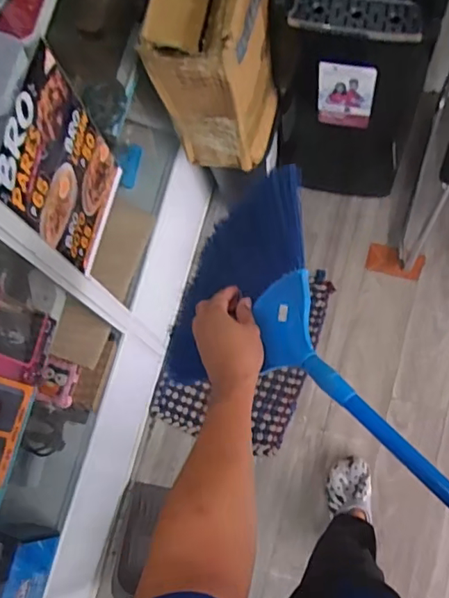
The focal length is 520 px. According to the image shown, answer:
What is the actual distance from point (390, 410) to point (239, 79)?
84.2 cm

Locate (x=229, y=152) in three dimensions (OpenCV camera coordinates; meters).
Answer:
(0.017, -0.292, 1.151)

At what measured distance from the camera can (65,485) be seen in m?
1.105

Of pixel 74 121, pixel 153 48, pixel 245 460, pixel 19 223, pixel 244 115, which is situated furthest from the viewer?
pixel 244 115

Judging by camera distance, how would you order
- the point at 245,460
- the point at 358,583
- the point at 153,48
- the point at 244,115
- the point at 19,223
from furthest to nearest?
the point at 244,115 > the point at 153,48 > the point at 19,223 > the point at 358,583 > the point at 245,460

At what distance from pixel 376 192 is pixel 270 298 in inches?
35.39

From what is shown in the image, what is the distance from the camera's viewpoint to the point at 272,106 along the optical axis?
1.184 m

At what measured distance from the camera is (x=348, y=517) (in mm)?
1165

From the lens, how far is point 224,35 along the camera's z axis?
0.892 m

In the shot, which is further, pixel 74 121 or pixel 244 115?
pixel 244 115

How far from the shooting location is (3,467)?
0.805 metres

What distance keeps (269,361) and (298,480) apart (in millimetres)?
770

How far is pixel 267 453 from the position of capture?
4.292ft

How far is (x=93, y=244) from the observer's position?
0.963m

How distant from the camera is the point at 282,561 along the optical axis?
4.006ft

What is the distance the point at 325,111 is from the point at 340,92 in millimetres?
58

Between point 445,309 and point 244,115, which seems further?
point 445,309

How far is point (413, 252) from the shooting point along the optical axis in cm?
130.6

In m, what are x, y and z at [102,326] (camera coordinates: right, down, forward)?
(-0.245, 0.065, 1.104)

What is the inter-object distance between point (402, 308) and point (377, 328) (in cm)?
9.0

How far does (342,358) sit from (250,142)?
581mm

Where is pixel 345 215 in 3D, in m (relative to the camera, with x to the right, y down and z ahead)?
(0.342, -0.221, 1.471)
